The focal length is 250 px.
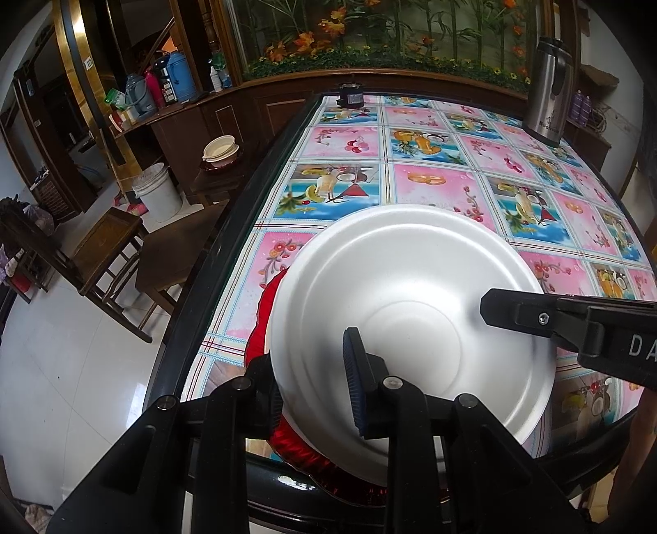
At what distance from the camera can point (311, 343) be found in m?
0.106

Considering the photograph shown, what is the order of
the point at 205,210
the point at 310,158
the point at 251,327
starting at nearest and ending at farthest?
the point at 251,327 → the point at 310,158 → the point at 205,210

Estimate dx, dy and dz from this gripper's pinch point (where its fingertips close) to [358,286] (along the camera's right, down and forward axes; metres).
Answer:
(0.022, -0.026, 0.001)

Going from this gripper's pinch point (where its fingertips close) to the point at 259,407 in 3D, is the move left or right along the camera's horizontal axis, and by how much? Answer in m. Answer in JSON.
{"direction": "left", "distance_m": 0.018}

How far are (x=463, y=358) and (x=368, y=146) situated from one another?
1.177ft

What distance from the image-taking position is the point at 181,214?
1.645m

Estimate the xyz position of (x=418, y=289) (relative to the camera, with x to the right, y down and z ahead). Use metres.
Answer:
(0.059, 0.012, 0.139)

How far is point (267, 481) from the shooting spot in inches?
5.04

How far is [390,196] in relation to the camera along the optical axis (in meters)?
0.292

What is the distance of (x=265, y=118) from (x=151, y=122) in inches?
29.04

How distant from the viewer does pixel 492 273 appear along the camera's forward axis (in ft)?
0.374

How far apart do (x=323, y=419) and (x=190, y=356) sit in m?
0.166

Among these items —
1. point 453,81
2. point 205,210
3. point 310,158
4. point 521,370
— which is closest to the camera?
point 521,370

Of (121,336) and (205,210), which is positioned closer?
(205,210)

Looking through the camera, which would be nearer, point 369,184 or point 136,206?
point 369,184

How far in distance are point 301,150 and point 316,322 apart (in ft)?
1.177

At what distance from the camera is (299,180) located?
335 mm

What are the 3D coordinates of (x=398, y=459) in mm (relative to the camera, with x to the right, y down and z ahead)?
(20, 46, 46)

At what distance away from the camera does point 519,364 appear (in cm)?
8.9

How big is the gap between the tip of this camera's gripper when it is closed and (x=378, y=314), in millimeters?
37

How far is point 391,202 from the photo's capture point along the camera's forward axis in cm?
28.5

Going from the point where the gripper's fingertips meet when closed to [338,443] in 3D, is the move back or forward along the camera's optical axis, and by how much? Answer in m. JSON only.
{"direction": "back", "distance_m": 0.060}

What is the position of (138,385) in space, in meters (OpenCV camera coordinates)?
(-0.841, 0.551, 0.891)

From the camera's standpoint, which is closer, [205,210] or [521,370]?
[521,370]

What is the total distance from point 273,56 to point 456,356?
5.022 ft

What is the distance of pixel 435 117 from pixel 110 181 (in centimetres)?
399.9

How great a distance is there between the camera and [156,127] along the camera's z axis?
1.167 metres
